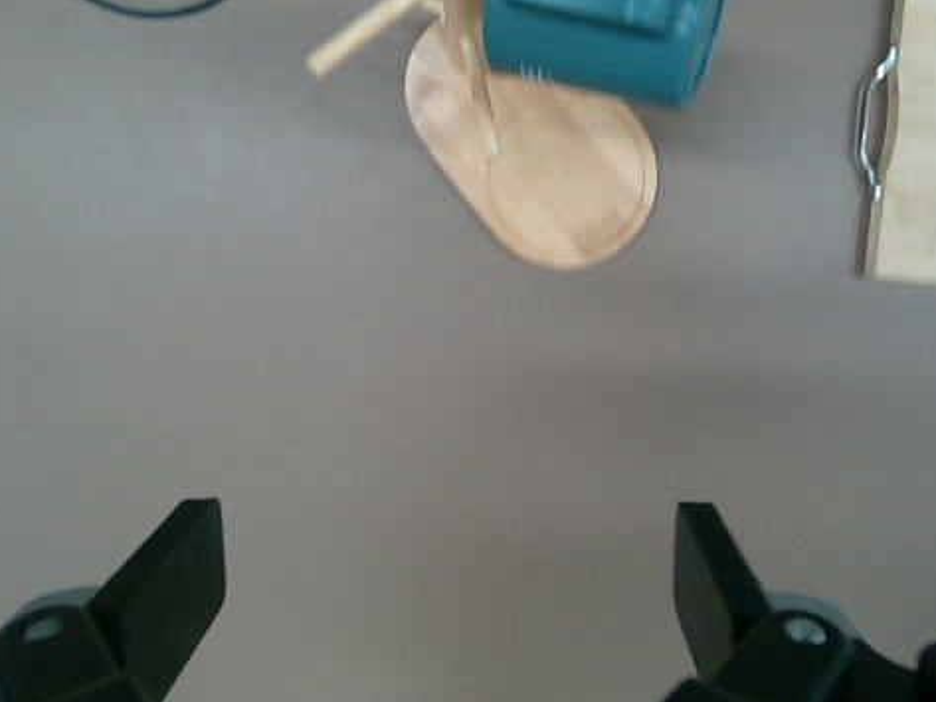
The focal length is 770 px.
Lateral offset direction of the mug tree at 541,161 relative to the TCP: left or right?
right
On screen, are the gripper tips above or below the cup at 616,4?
below
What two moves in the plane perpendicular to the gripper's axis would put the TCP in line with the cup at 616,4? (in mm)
right by 60; up by 153
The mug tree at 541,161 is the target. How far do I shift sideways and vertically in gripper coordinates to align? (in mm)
right by 43; up by 98
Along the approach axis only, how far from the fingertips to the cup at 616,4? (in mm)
167
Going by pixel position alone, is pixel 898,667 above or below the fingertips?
below
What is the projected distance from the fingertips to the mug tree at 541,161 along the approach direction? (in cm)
42.3
